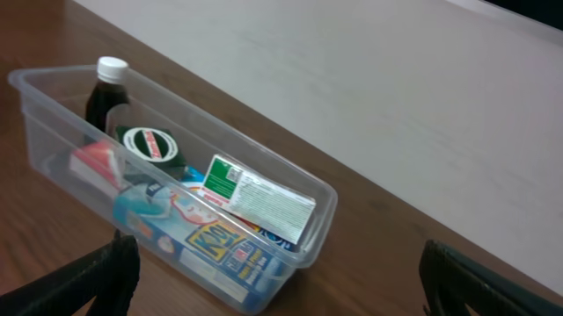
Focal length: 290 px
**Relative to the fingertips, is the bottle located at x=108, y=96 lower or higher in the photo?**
higher

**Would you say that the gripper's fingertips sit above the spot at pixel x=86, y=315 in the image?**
yes

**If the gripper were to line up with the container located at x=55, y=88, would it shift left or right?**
left

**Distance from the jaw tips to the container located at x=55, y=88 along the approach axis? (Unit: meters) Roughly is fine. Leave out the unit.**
0.22

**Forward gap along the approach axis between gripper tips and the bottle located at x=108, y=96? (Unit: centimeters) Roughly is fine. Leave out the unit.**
25

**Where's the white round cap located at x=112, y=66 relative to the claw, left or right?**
left

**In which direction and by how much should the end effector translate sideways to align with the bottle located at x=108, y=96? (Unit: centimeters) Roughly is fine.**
left 19

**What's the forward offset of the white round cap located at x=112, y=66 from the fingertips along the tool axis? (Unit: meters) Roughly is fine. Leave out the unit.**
0.24

